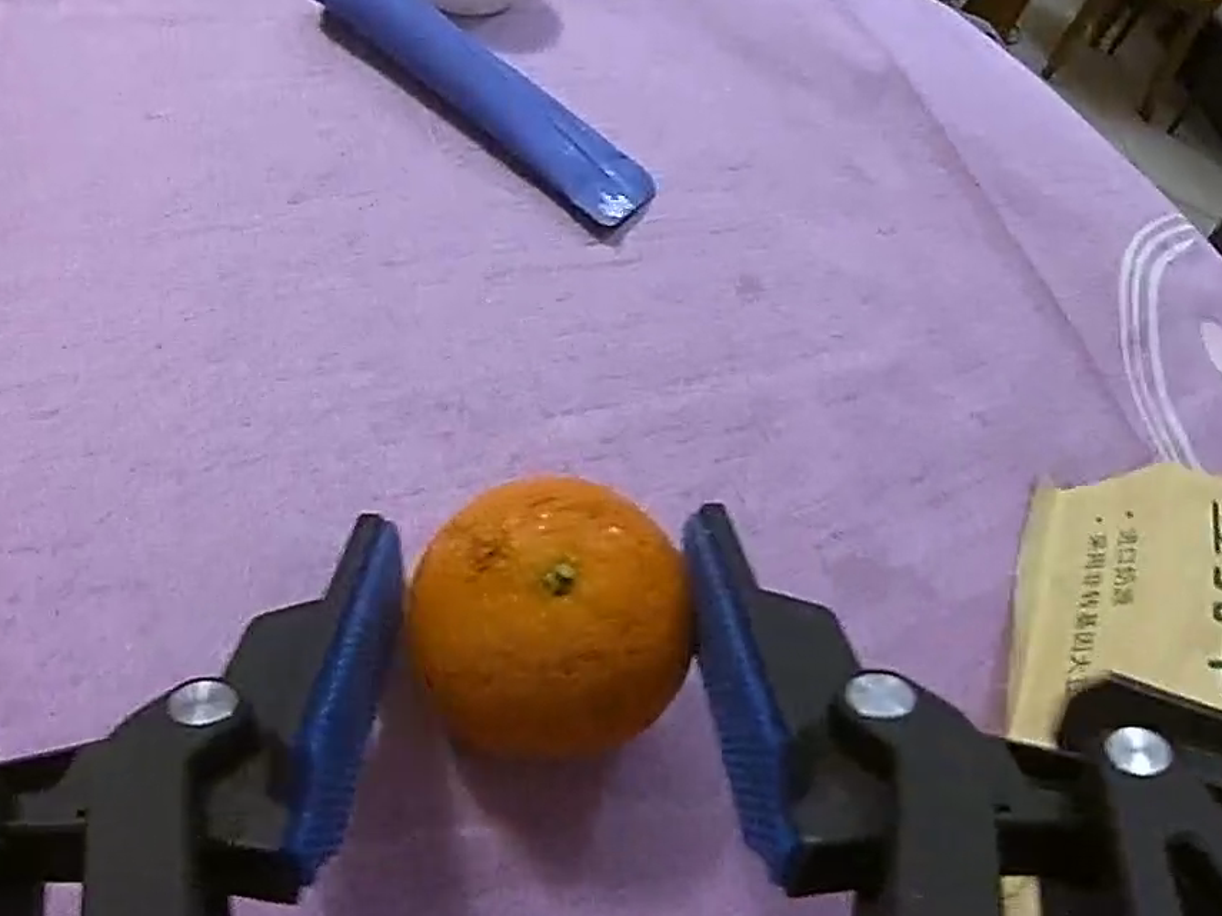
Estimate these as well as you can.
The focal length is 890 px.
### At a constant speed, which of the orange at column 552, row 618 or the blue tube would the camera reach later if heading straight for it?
The blue tube.

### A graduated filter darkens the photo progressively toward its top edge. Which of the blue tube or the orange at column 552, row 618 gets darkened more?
The blue tube.

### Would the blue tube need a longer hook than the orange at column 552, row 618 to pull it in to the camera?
Yes.

